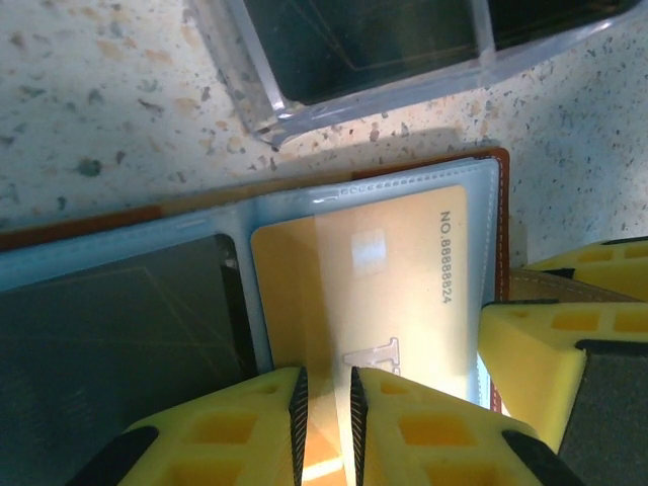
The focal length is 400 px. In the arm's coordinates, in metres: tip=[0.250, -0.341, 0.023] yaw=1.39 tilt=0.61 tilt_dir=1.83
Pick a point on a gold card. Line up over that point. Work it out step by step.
Gold card: pixel (386, 294)
Spot straight below the gripper: (327, 385)
Gap right in the image ≈ 0.016 m
Gap up in the image ≈ 0.020 m
Image right, in the arm's axes = (cos(yaw), sin(yaw)) = (cos(1.39), sin(1.39)) = (0.180, 0.984)
Image up, in the arm's axes = (-sin(yaw), cos(yaw)) = (-0.984, 0.180)
Move = gap right * image right + gap up * image up = 0.016 * (0.180, 0.984) + 0.020 * (-0.984, 0.180) = (-0.017, 0.019) m
Target = tip + move = (0.250, -0.341) + (-0.017, 0.019) = (0.233, -0.322) m
Distance to move = sqrt((-0.017)^2 + 0.019^2) = 0.025 m
Lined up to begin with (within 0.02 m)? 0.025 >= 0.02, so no
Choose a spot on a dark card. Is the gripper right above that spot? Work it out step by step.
Dark card: pixel (112, 333)
Spot straight below the gripper: (327, 385)
Gap right in the image ≈ -0.043 m
Gap up in the image ≈ 0.022 m
Image right, in the arm's axes = (cos(yaw), sin(yaw)) = (cos(1.39), sin(1.39)) = (0.180, 0.984)
Image up, in the arm's axes = (-sin(yaw), cos(yaw)) = (-0.984, 0.180)
Move = gap right * image right + gap up * image up = -0.043 * (0.180, 0.984) + 0.022 * (-0.984, 0.180) = (-0.029, -0.038) m
Target = tip + move = (0.250, -0.341) + (-0.029, -0.038) = (0.221, -0.379) m
Distance to move = sqrt((-0.029)^2 + (-0.038)^2) = 0.048 m
Lined up (within 0.02 m)? 0.048 >= 0.02, so no
